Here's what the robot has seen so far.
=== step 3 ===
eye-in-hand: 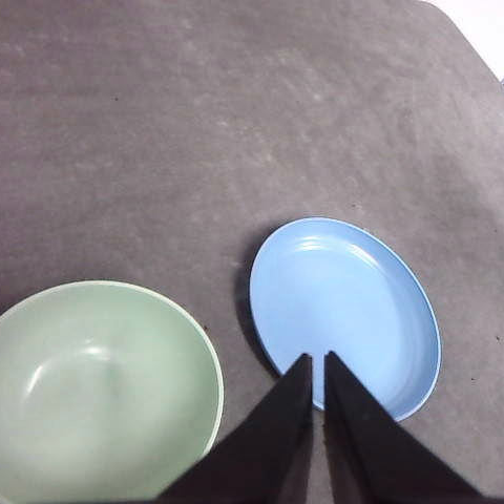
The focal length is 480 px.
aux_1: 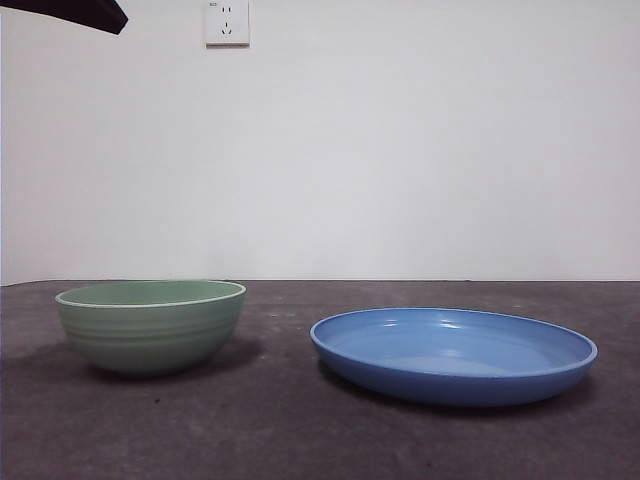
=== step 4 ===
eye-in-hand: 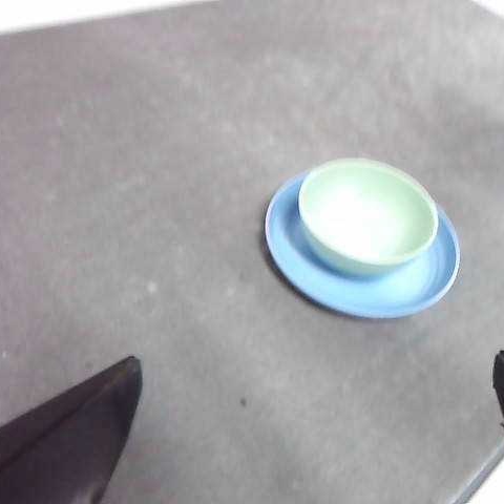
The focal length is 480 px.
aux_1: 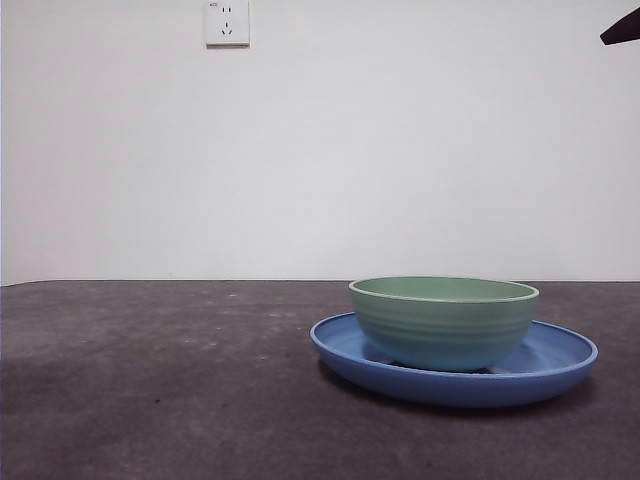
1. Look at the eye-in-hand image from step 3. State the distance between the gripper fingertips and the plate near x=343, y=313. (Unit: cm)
32.8 cm
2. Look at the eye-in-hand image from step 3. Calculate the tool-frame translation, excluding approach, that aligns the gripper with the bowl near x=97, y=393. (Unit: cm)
14.7 cm to the left, 12.5 cm down
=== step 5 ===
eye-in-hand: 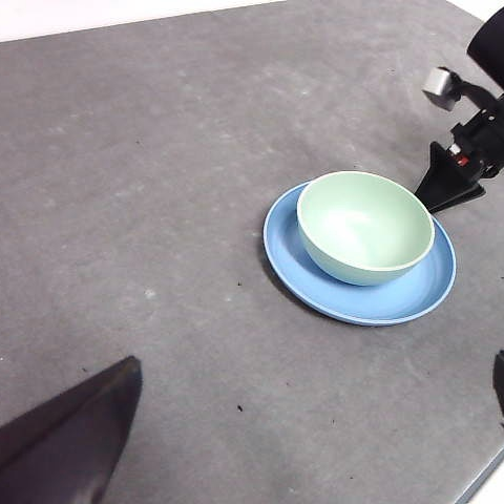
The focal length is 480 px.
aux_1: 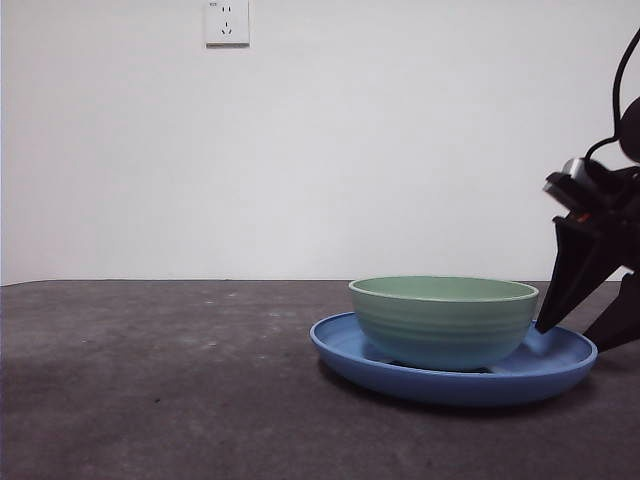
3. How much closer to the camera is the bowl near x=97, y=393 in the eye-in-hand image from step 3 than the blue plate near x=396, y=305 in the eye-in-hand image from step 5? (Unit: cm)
14.8 cm
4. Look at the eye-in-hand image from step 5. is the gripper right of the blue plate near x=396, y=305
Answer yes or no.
no
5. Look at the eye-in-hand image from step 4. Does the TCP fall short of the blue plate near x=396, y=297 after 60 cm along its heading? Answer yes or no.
no
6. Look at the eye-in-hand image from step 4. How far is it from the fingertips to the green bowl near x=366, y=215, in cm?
41.9 cm
